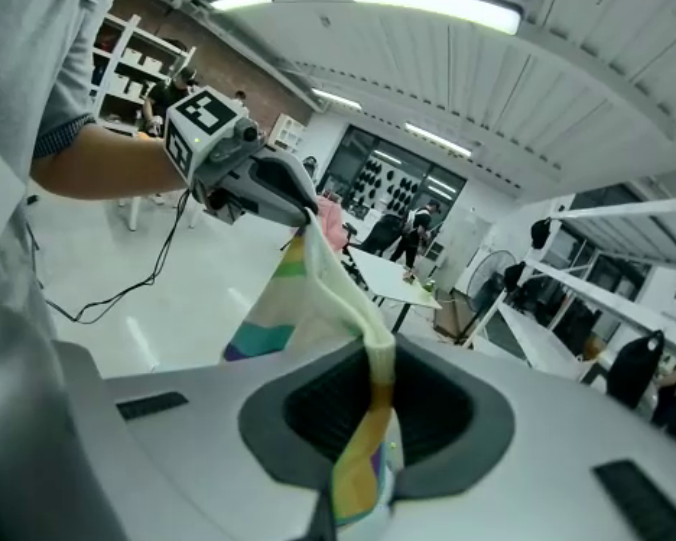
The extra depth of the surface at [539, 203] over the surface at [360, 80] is 0.4 meters.
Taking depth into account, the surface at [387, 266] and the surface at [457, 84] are 2.3 meters apart.
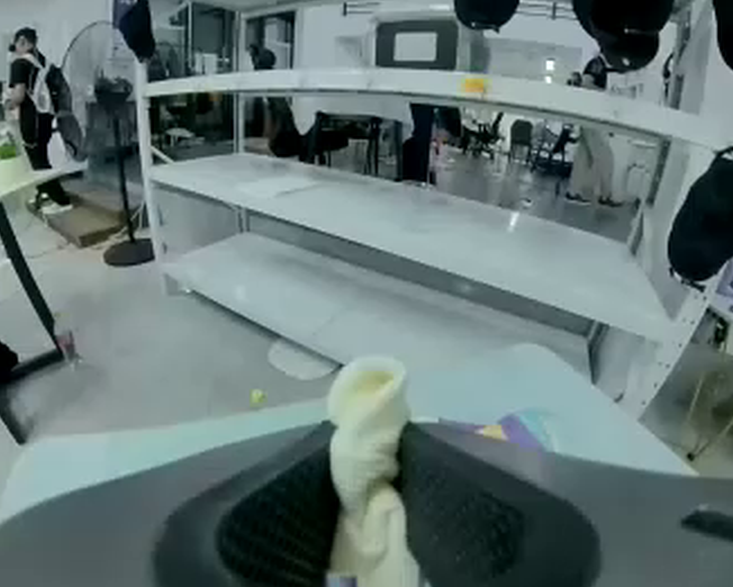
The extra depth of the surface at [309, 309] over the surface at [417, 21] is 0.6 meters.
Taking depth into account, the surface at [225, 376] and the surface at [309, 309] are 0.4 meters apart.
